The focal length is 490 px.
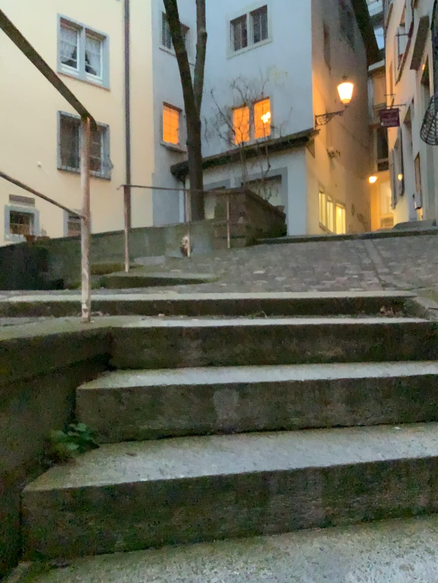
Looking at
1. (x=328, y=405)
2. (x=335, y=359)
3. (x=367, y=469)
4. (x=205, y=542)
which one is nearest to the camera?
(x=205, y=542)

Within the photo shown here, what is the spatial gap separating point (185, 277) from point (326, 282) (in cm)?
120

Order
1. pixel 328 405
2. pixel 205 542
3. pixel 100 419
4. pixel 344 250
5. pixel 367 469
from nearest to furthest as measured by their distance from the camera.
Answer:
pixel 205 542, pixel 367 469, pixel 100 419, pixel 328 405, pixel 344 250

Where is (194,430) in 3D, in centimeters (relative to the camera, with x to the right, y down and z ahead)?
(-8, 47, 159)

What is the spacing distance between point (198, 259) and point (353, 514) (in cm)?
345

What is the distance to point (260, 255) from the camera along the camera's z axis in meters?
4.59

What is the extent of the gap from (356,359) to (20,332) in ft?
4.16

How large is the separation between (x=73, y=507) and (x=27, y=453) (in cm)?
18

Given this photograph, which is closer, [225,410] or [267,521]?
[267,521]

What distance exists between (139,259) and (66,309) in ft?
8.06

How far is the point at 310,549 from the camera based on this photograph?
1.22m

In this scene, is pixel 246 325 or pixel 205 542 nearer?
pixel 205 542

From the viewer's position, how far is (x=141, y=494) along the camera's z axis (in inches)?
48.4

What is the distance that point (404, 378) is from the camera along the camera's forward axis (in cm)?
181

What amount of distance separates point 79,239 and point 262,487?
47.7 inches

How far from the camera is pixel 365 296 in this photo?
2709mm

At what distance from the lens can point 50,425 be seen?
1.38 meters

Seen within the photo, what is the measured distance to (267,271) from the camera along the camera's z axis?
12.8ft

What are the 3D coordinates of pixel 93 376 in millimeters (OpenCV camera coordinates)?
(-422, 307, 1652)

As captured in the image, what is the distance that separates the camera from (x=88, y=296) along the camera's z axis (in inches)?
95.0

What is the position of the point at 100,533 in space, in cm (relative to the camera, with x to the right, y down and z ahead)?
(-29, 61, 120)

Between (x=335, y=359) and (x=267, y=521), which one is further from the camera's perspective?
(x=335, y=359)

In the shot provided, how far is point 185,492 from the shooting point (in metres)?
1.25
